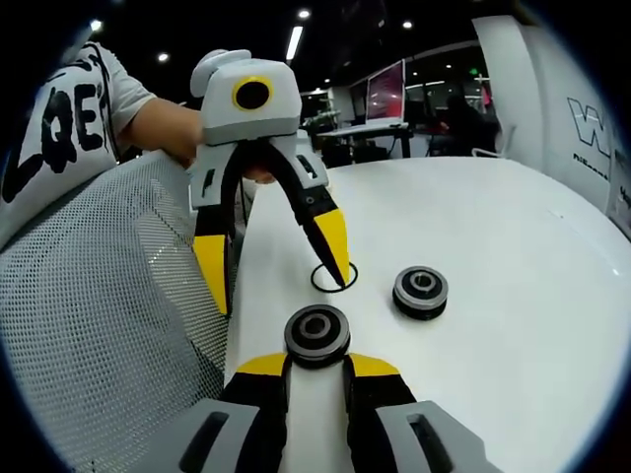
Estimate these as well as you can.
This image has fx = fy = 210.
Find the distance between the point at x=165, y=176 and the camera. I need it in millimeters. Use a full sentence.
In this image, the depth of the point at x=165, y=176 is roughly 197 mm.
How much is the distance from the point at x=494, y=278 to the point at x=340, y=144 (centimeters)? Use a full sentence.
The distance of the point at x=494, y=278 from the point at x=340, y=144 is about 290.6 cm.
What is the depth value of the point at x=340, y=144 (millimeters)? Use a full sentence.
Seen from the camera, the point at x=340, y=144 lies at a depth of 2629 mm.
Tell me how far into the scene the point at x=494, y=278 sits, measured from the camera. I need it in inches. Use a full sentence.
The point at x=494, y=278 is at a depth of 5.6 in.
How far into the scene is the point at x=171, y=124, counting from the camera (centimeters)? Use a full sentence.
Along the camera's viewing axis, the point at x=171, y=124 is 18.7 cm out.
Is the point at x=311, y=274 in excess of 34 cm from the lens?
no
